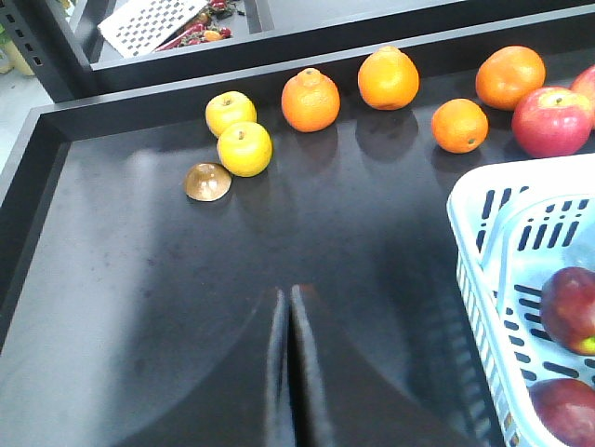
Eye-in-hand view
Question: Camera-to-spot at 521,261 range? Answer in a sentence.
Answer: The image puts the spot at 521,261 at a depth of 0.534 metres.

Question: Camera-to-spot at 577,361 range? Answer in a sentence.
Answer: The image puts the spot at 577,361 at a depth of 0.467 metres.

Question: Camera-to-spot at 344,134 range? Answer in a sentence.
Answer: The image puts the spot at 344,134 at a depth of 0.733 metres.

